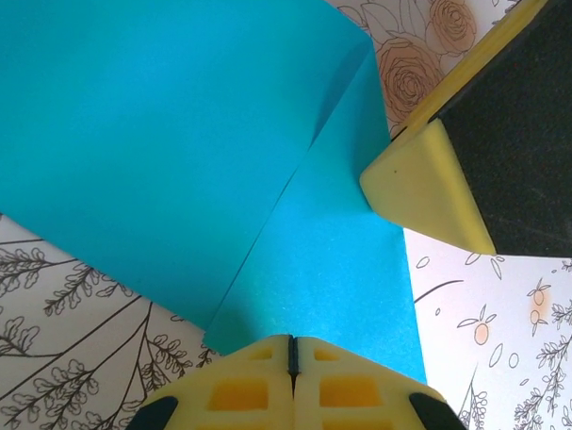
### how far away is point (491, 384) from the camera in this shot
14.6 cm

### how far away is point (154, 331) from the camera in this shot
9.7 cm

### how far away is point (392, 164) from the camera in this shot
9.6 cm

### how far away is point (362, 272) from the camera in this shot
12.3 cm

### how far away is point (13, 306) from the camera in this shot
8.5 cm

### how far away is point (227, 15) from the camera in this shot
11.2 cm

